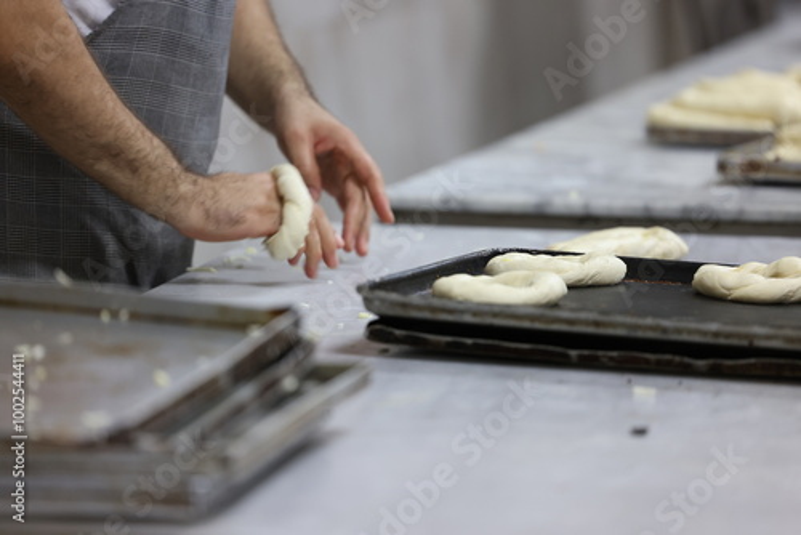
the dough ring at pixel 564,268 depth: 1.7m
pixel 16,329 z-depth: 1.4m
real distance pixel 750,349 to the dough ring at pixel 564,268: 0.2m
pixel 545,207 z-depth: 2.2m
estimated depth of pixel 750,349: 1.5m
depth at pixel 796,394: 1.5m
